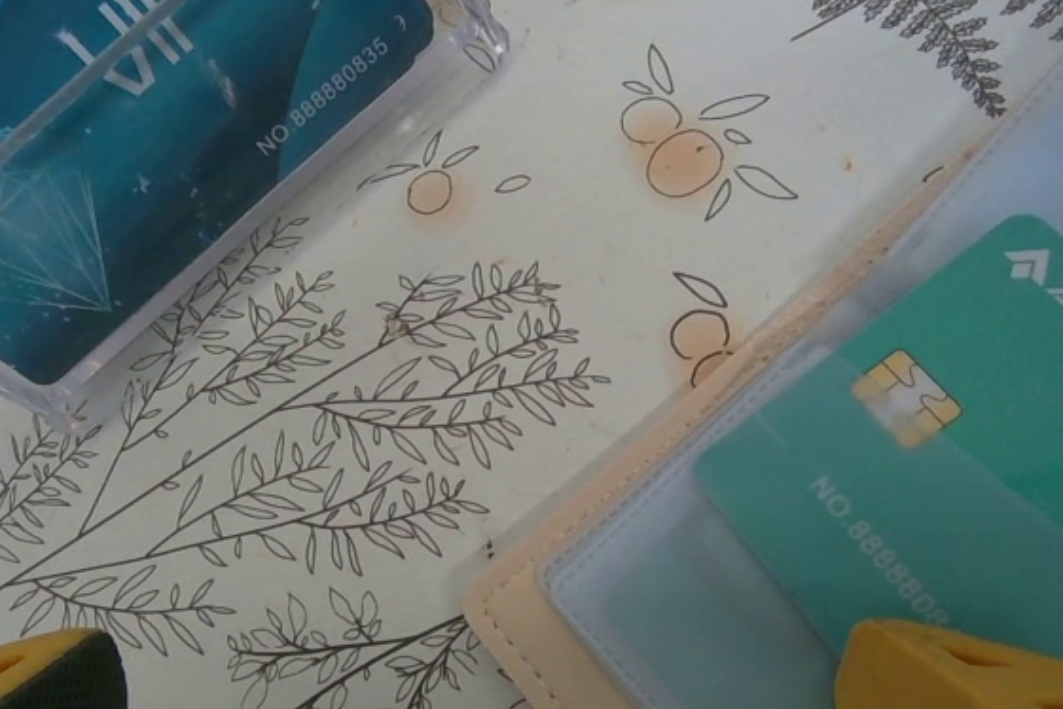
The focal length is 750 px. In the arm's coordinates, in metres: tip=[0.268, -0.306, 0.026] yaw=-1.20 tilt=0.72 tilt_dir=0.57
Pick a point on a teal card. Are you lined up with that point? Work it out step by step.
Teal card: pixel (902, 488)
Going straight down, the gripper lands at: (501, 650)
Error right in the picture ~ 0.056 m
Error up in the picture ~ 0.021 m
Picture right, in the arm's axes = (cos(yaw), sin(yaw)) = (cos(-1.20), sin(-1.20)) = (0.362, -0.932)
Picture up, in the arm's axes = (-sin(yaw), cos(yaw)) = (0.932, 0.362)
Move = error right * picture right + error up * picture up = 0.056 * (0.362, -0.932) + 0.021 * (0.932, 0.362) = (0.040, -0.045) m
New position = tip + move = (0.268, -0.306) + (0.040, -0.045) = (0.308, -0.351) m
Length of the move = sqrt(0.040**2 + (-0.045)**2) = 0.060 m
Lined up (within 0.02 m)? 0.060 >= 0.02, so no
